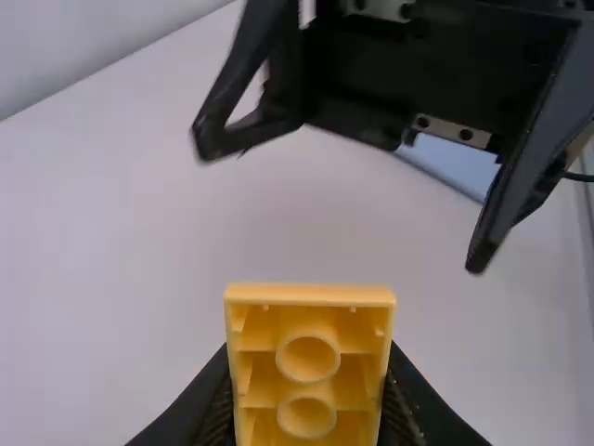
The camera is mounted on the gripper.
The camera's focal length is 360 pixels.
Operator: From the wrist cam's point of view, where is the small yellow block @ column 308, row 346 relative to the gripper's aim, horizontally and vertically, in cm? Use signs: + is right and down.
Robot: [0.0, -1.4]
